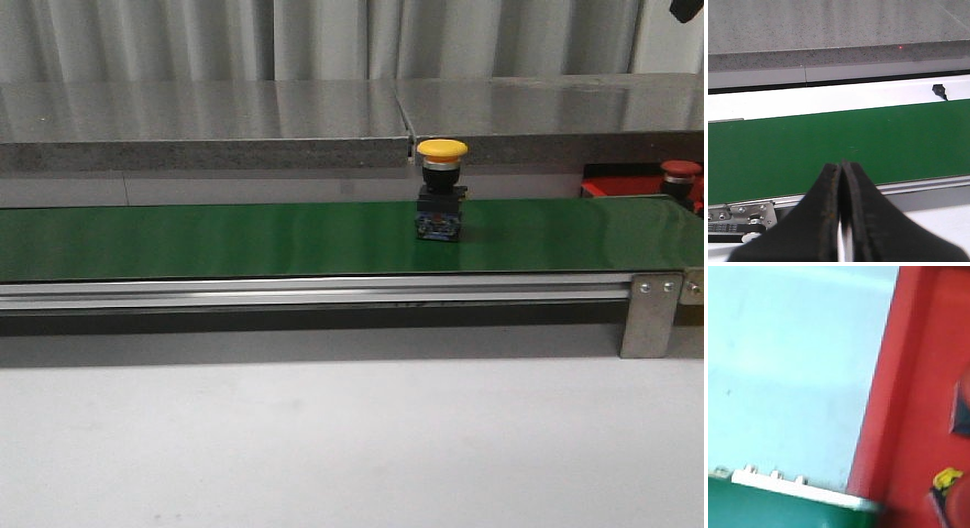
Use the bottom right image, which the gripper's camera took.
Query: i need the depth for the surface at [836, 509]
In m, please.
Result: Its depth is about 0.276 metres.
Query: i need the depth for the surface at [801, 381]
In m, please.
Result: Its depth is about 0.364 metres.
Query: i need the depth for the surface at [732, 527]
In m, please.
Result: Its depth is about 0.278 metres.
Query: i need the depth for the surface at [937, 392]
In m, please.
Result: Its depth is about 0.356 metres.
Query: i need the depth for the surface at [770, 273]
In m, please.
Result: Its depth is about 0.383 metres.
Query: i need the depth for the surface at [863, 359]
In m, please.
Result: Its depth is about 0.365 metres.
